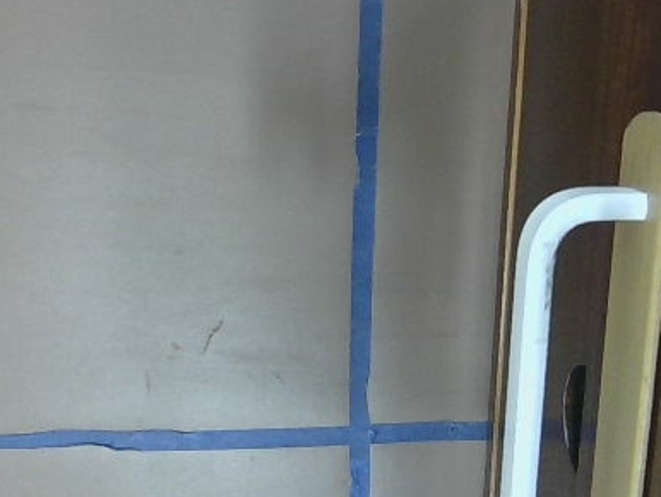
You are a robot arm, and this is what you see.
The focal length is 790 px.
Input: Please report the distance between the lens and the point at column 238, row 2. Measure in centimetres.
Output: Approx. 34.3 cm.
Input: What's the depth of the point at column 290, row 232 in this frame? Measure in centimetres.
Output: Approx. 36.6 cm.
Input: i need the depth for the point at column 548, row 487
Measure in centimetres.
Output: Approx. 27.1 cm.
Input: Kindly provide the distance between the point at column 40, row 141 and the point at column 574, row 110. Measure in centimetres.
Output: Approx. 22.6 cm.
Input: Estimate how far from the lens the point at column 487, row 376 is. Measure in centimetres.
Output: Approx. 38.6 cm.
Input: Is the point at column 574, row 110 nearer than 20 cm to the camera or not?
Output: No.
